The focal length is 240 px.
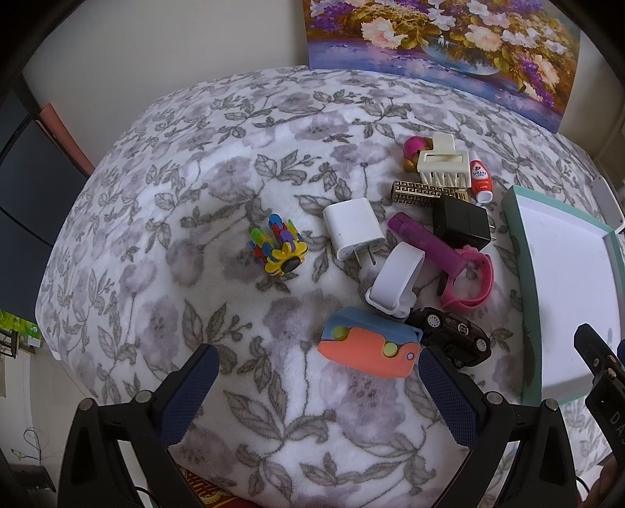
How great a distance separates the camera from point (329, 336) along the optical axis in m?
0.164

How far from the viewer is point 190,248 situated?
228 millimetres

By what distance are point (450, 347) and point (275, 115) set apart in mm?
367

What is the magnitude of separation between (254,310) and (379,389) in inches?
4.77

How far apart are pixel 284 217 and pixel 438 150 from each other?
0.557 feet

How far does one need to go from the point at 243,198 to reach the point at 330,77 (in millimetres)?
322

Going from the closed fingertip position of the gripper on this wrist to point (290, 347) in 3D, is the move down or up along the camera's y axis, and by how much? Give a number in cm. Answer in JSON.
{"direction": "down", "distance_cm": 2.3}

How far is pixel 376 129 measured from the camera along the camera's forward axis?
0.877ft

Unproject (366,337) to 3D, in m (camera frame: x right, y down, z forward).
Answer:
(0.034, 0.043, 0.159)

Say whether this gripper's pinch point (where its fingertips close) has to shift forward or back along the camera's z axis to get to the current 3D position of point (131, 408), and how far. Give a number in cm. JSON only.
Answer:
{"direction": "back", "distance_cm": 7.7}

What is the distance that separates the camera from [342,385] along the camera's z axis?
0.554 ft

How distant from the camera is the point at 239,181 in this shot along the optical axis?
255 mm

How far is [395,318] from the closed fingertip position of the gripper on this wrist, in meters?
0.067

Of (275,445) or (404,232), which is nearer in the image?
(275,445)

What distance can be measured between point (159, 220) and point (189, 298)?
12.6 centimetres

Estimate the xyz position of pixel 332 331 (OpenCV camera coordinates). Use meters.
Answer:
(0.011, 0.039, 0.165)

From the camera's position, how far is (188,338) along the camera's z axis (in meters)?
0.194

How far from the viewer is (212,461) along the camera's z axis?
15.0cm

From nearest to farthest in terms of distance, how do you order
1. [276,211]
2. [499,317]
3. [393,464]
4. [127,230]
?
[393,464] < [499,317] < [276,211] < [127,230]

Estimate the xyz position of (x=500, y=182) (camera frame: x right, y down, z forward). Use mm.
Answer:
(235, -118, 222)

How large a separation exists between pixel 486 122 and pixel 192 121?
51.6 centimetres

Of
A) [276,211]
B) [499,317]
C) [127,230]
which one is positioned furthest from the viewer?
[127,230]

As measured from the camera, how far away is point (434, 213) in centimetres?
20.5

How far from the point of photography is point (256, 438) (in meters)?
0.157

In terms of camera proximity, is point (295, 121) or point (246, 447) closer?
point (246, 447)

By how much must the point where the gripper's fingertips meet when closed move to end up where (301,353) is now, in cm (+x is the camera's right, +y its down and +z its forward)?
(-1.2, 2.7, 5.1)

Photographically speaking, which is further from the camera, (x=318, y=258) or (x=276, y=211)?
(x=276, y=211)
